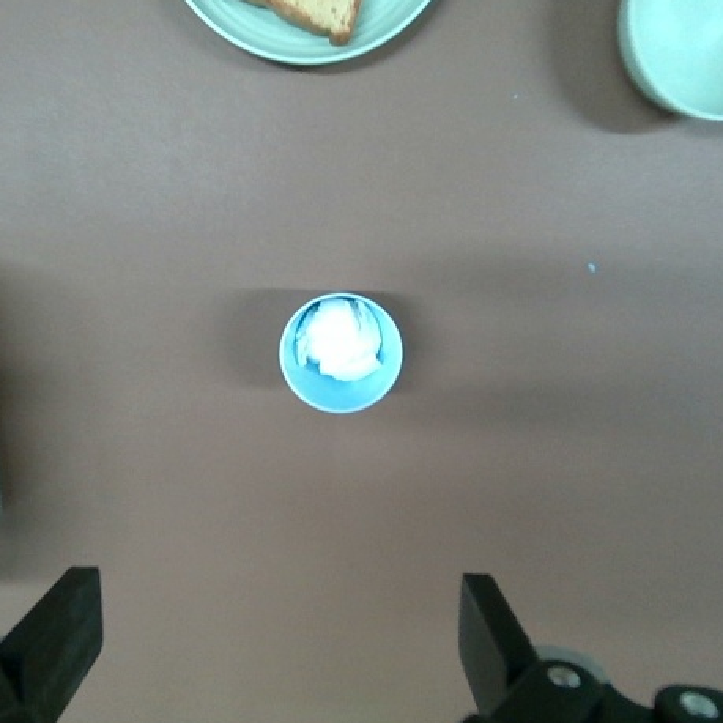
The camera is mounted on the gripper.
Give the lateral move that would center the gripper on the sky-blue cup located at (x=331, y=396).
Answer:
right by 0.018 m
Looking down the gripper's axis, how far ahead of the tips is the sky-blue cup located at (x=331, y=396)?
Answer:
~0.250 m
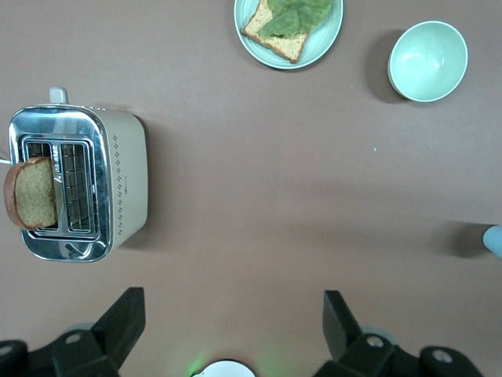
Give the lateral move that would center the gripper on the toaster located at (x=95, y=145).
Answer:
left by 0.228 m
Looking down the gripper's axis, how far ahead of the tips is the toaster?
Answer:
~0.301 m
